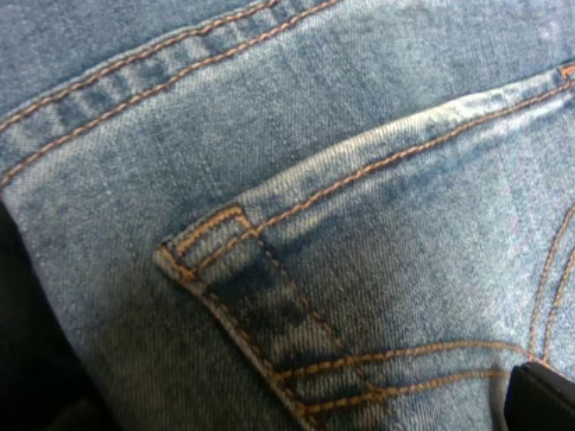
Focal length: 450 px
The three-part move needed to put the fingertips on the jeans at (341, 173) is 4 millimeters right, 40 millimeters up and 19 millimeters forward.
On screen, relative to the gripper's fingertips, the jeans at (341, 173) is higher.
